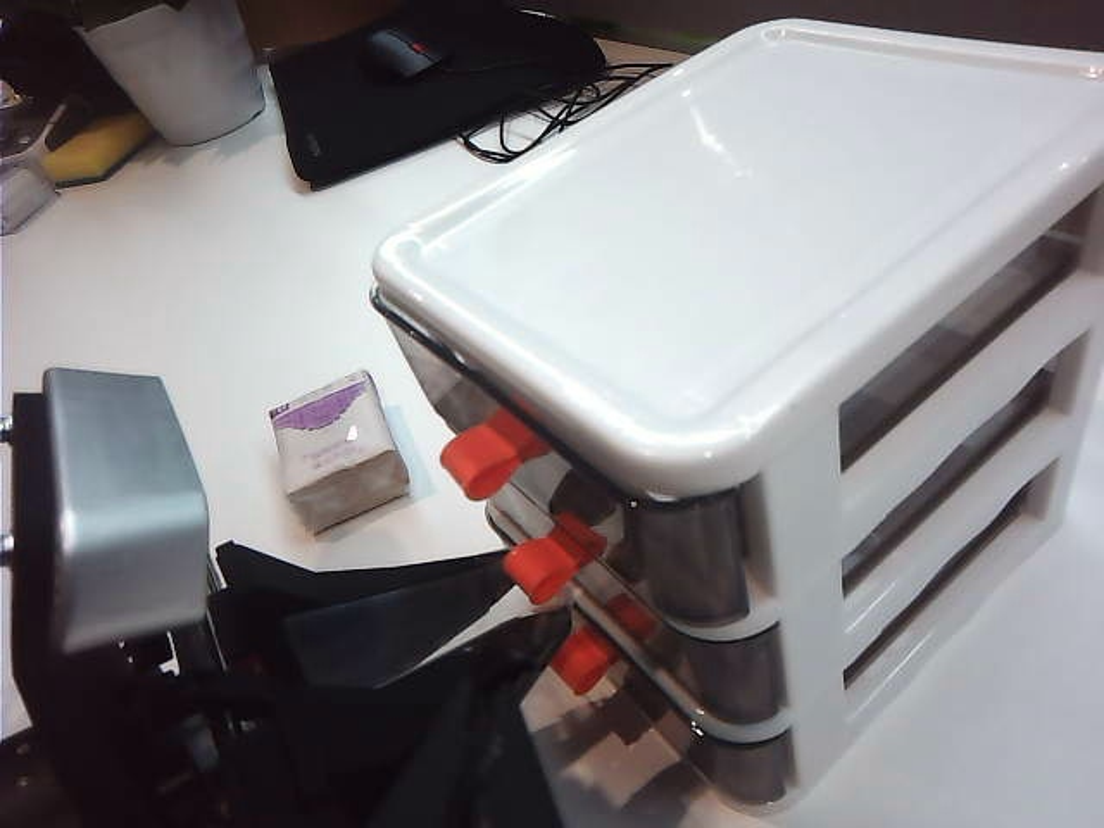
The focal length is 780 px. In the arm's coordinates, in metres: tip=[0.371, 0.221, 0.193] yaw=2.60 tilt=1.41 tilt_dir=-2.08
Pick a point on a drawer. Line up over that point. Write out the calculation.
Drawer: at (727, 344)
Where the gripper would land: (512, 762)
Offset right in the picture ≈ 0.039 m
Offset up in the picture ≈ 0.077 m
Picture right, in the arm's axes = (cos(yaw), sin(yaw)) = (cos(2.60), sin(2.60)) = (-0.857, 0.516)
Picture up, in the arm's axes = (-sin(yaw), cos(yaw)) = (-0.516, -0.857)
Move = offset right · picture right + offset up · picture up = 0.039 · (-0.857, 0.516) + 0.077 · (-0.516, -0.857) = (-0.073, -0.046) m
Goal = tip + move = (0.371, 0.221) + (-0.073, -0.046) = (0.298, 0.175) m
Length of the move = √((-0.073)² + (-0.046)²) = 0.086 m
Lined up before the move (within 0.02 m)? 0.086 ≥ 0.02, so no
